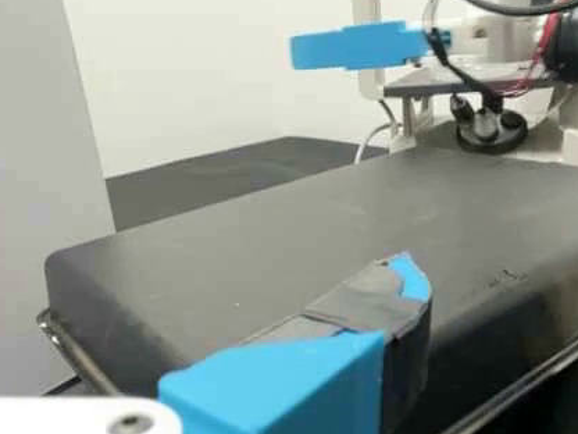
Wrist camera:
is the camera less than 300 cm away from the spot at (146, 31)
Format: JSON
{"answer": true}

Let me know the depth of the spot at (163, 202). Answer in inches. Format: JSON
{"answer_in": 38.3}

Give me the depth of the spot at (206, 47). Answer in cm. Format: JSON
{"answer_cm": 130.0}

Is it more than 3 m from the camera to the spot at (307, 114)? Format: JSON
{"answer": false}

